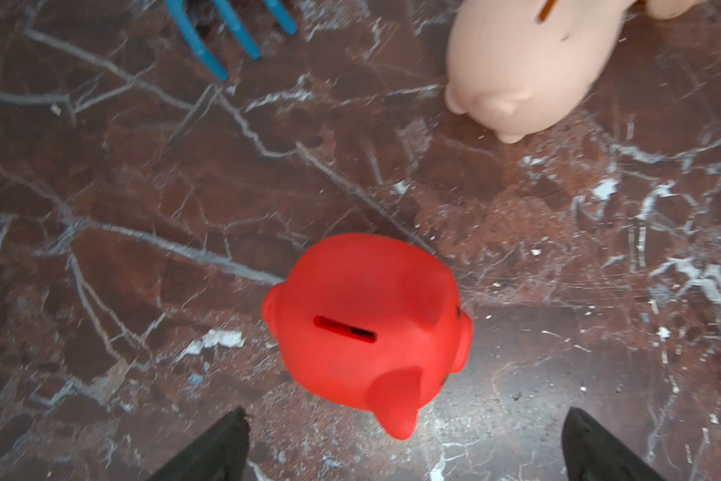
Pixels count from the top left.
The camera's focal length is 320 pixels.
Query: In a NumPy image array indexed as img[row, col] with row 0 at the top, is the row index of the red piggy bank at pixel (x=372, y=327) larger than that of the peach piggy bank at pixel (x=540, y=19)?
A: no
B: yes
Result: B
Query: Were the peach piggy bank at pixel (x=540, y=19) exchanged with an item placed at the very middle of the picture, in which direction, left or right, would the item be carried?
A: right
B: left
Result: A
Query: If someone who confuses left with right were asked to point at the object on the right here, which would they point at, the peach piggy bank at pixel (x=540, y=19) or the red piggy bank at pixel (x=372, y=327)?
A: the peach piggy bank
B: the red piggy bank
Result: B
